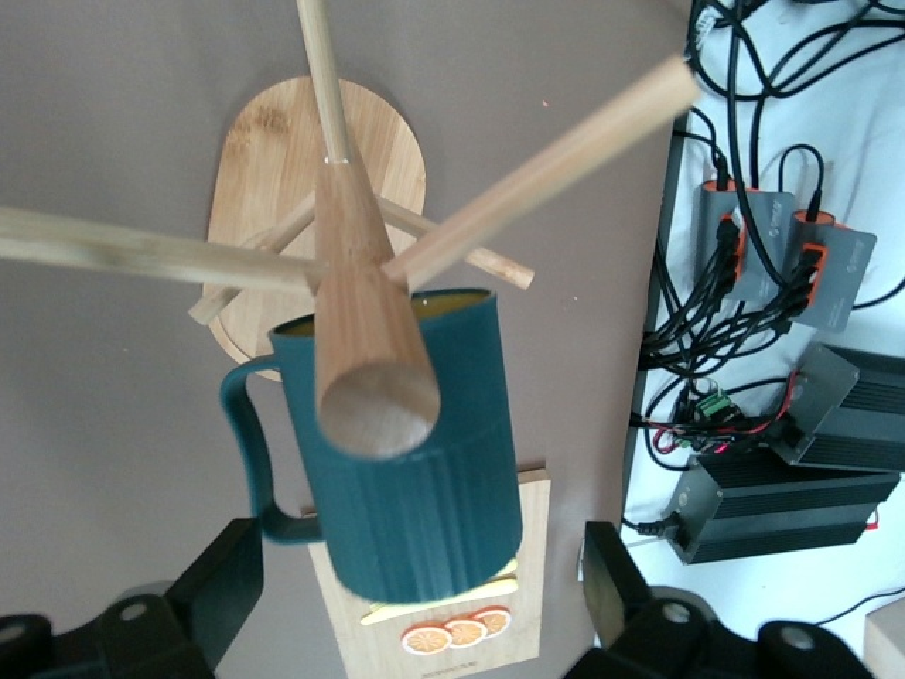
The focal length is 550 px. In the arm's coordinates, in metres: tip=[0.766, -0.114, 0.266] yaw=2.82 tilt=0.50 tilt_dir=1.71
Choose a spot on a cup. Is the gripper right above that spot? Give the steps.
Cup: pixel (424, 517)
Going straight down, the gripper lands at: (416, 528)
Gap right in the image ~ 0.003 m
Gap up in the image ~ 0.003 m
Image right, in the arm's axes = (cos(yaw), sin(yaw)) = (cos(2.82), sin(2.82)) = (-0.949, 0.316)
Image up, in the arm's axes = (-sin(yaw), cos(yaw)) = (-0.316, -0.949)
Move = gap right * image right + gap up * image up = 0.003 * (-0.949, 0.316) + 0.003 * (-0.316, -0.949) = (-0.004, -0.002) m
Goal = tip + move = (0.766, -0.114) + (-0.004, -0.002) = (0.762, -0.116) m
Length of the move = sqrt((-0.004)**2 + (-0.002)**2) = 0.004 m
Lined up (within 0.02 m)? 0.004 < 0.02, so yes
